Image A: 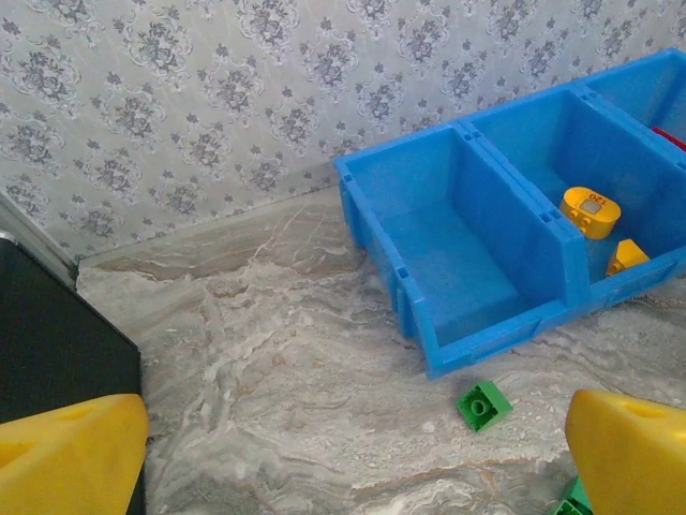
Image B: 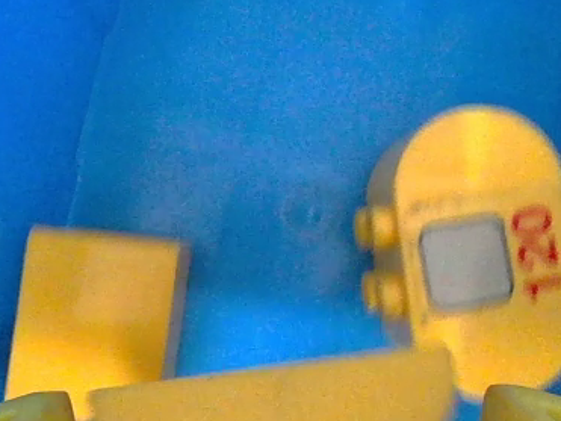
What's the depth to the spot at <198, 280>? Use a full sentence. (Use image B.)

In camera coordinates, the spot at <198, 280> has a depth of 0.154 metres.

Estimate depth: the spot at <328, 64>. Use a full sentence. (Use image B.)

The estimated depth of the spot at <328, 64> from the camera is 0.158 metres.

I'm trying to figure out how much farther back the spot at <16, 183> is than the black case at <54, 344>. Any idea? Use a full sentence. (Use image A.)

The offset in depth of the spot at <16, 183> relative to the black case at <54, 344> is 0.178 metres.

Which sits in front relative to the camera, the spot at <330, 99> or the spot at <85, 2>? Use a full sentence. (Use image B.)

In the comparison between the spot at <330, 99> and the spot at <85, 2>, the closer to the camera is the spot at <85, 2>.

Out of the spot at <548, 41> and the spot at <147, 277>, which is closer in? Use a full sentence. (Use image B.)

Out of the spot at <548, 41> and the spot at <147, 277>, closest to the camera is the spot at <147, 277>.

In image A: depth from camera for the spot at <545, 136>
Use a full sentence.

From the look of it, the spot at <545, 136> is 0.532 metres from the camera.

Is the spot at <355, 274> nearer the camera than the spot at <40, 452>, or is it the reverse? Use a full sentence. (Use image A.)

The nearer to the camera, of the spot at <355, 274> and the spot at <40, 452>, is the spot at <40, 452>.

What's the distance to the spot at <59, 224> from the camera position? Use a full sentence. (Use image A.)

The spot at <59, 224> has a depth from the camera of 0.547 metres.

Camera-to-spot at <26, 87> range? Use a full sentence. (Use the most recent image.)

Looking through the camera, the spot at <26, 87> is about 0.116 metres away.

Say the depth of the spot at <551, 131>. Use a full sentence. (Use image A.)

From the look of it, the spot at <551, 131> is 0.528 metres from the camera.

